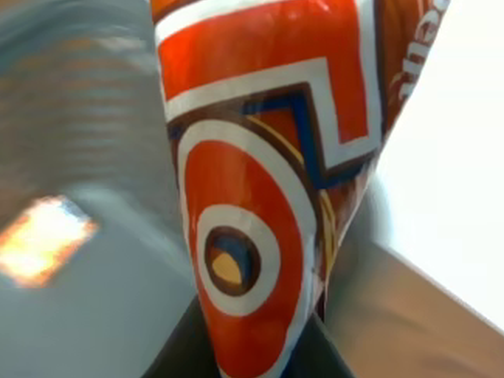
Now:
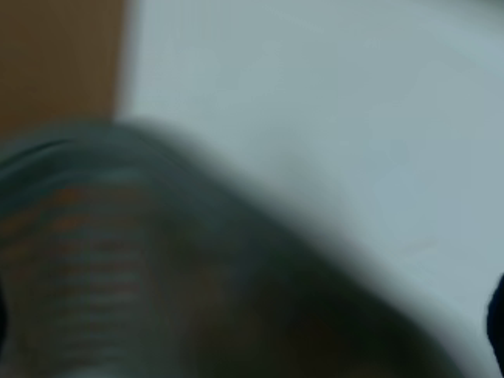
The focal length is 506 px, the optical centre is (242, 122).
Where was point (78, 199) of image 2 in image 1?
[83, 46]
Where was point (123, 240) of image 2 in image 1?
[118, 80]
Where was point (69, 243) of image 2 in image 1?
[76, 81]
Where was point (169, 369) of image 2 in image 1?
[154, 180]
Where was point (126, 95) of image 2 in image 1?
out of view
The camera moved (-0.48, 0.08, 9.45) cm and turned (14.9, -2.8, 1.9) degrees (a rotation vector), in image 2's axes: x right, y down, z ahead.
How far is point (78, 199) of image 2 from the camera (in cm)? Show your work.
Same point in image 1: (83, 46)
Lens distortion: small
Without the rotation = (83, 46) rotated by (-14.9, 2.8, -1.9) degrees = (110, 183)
Shift in x = 110 − 78 = 32 px
Pixels from centre = 110 − 242 = -132 px
Depth = (focal length × move right − pixels from centre × move ahead) / shift = (506 × (-0.48) − (-132) × 9.45) / 32 = (-242.88 − (-1247.4)) / 32 = 1004.52 / 32 = 31.4 cm
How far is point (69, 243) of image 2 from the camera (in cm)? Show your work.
Same point in image 1: (76, 81)
Lens distortion: small
Without the rotation = (76, 81) rotated by (-14.9, 2.8, -1.9) degrees = (102, 218)
Shift in x = 102 − 69 = 33 px
Pixels from centre = 102 − 242 = -140 px
Depth = (focal length × move right − pixels from centre × move ahead) / shift = (506 × (-0.48) − (-140) × 9.45) / 33 = (-242.88 − (-1323)) / 33 = 1080.12 / 33 = 32.7 cm
